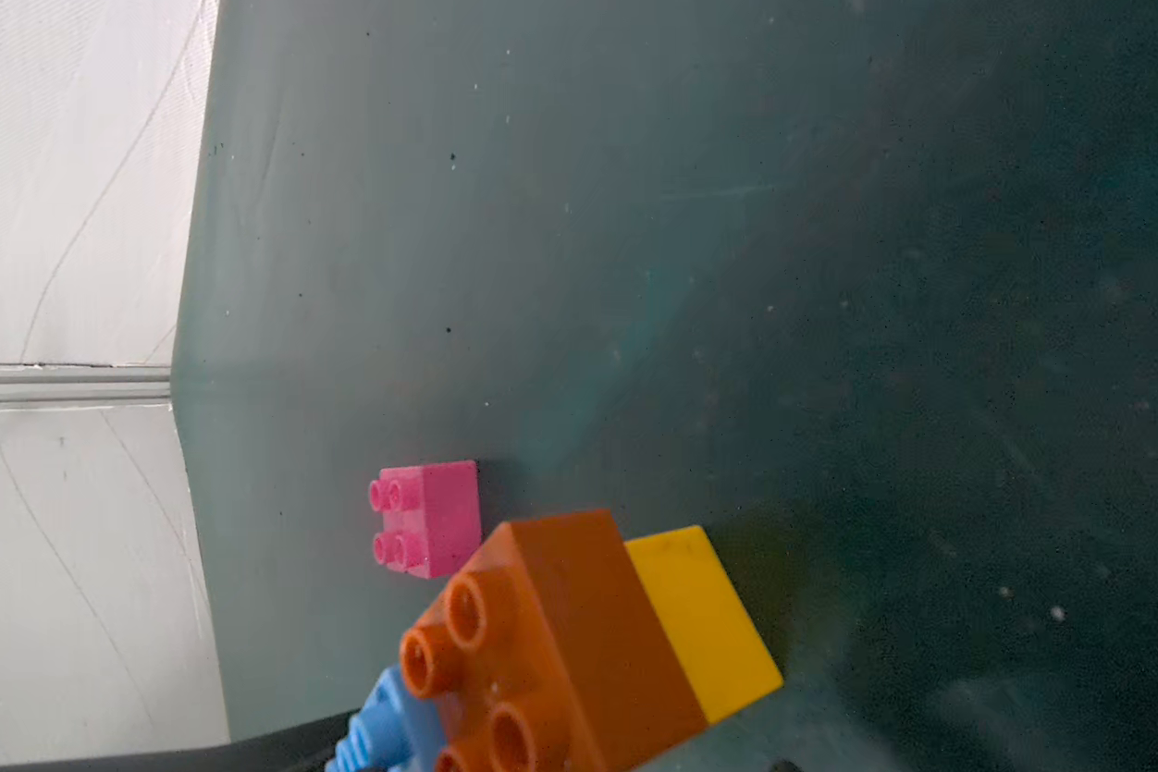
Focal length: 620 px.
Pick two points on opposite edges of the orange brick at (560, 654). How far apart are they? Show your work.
Physical span ≈ 3.5 cm
Edge pixels: (438, 712), (653, 611)
Apparent span = √((653 − 438)² + (712 − 611)²) = 238 px
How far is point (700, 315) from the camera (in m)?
0.127
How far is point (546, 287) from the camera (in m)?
0.167
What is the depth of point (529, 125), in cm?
16.9
